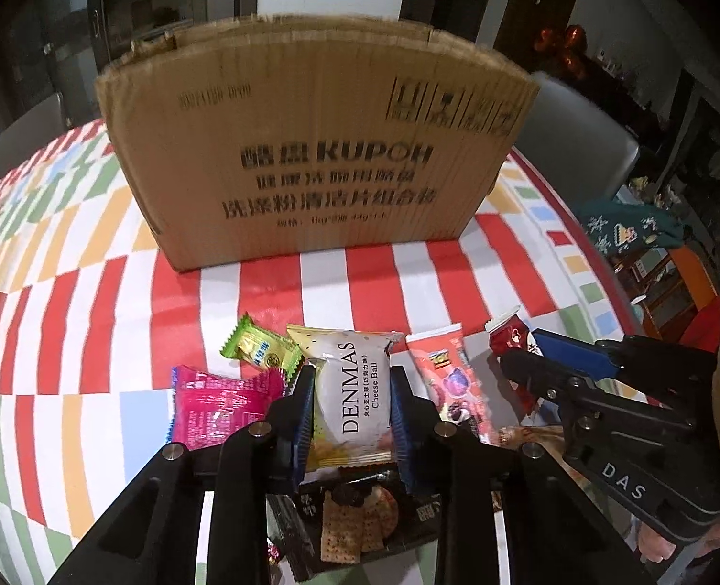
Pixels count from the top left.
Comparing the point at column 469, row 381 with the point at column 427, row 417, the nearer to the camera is the point at column 427, row 417.
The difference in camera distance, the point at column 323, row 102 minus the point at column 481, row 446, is 3.9 centimetres.
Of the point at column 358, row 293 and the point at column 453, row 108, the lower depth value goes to the point at column 453, row 108.
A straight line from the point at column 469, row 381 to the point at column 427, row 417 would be 9.2 centimetres long.
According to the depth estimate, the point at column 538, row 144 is 57.4 centimetres from the camera.
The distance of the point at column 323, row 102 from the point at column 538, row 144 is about 72.0 centimetres.
